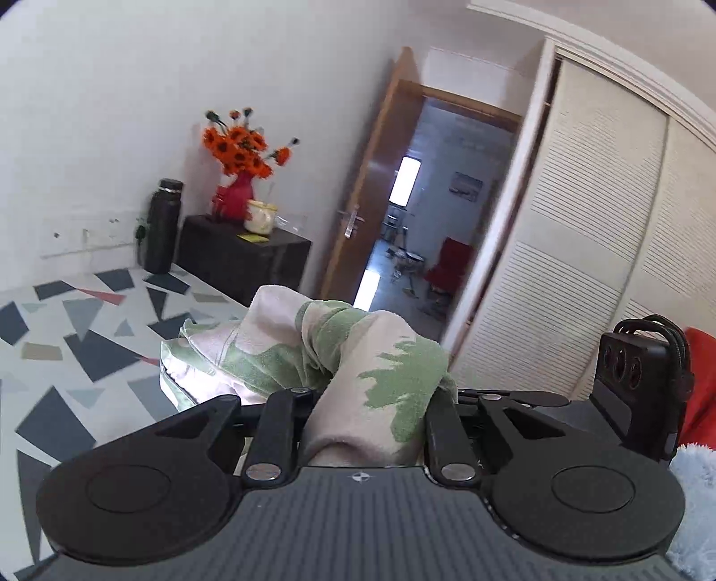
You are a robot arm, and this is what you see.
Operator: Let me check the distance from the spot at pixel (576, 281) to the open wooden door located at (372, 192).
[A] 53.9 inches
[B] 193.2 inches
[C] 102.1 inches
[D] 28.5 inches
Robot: A
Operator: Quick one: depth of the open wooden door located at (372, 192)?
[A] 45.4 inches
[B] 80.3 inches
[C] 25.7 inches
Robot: B
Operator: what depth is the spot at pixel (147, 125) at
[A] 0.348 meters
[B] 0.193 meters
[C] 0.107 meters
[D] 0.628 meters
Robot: D
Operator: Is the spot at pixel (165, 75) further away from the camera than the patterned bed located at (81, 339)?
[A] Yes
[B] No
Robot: A
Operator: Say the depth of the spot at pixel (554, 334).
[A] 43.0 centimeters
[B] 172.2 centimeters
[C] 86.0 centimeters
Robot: B
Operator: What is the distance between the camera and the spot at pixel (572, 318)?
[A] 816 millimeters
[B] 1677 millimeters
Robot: B
